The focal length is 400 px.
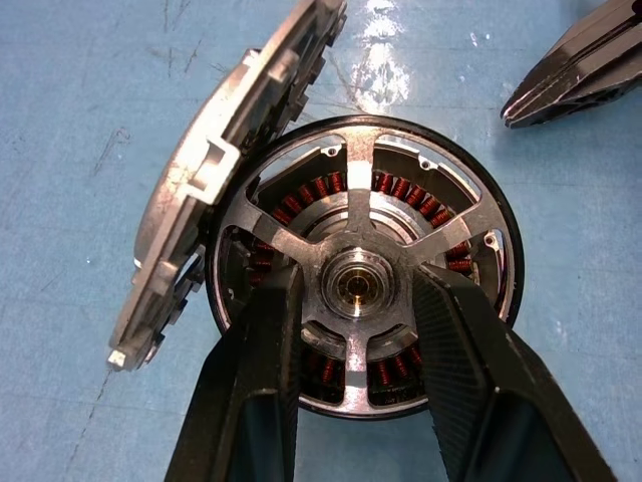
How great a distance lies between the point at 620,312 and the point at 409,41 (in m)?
0.15

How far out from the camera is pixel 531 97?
0.15 meters

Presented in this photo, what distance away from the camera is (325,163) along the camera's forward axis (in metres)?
0.12

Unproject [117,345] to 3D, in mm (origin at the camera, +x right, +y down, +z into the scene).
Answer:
(-42, 21, 80)

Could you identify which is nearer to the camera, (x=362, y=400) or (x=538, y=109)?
(x=362, y=400)

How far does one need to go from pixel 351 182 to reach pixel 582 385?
11.4 centimetres

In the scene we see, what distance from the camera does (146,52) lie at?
0.698 feet

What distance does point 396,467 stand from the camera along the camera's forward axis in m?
0.14

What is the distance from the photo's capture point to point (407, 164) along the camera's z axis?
0.12 metres

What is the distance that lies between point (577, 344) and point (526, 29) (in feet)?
0.50

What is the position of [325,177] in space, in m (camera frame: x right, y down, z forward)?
(0.001, -0.019, 0.117)

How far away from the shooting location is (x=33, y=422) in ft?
0.53

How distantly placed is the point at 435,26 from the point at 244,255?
16.3cm

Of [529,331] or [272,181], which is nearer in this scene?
[272,181]

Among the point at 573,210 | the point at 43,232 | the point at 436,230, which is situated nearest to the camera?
the point at 436,230

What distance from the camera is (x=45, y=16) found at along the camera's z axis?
0.23 m

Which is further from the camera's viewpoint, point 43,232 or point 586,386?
point 43,232

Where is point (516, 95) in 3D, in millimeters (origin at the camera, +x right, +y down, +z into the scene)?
(80, -60, 160)

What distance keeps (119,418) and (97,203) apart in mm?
98

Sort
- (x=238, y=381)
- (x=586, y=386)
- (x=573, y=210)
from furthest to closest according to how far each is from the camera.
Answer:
(x=573, y=210)
(x=586, y=386)
(x=238, y=381)

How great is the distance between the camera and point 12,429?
0.526ft

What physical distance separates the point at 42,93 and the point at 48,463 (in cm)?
18.5

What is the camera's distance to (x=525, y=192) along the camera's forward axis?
0.17 metres
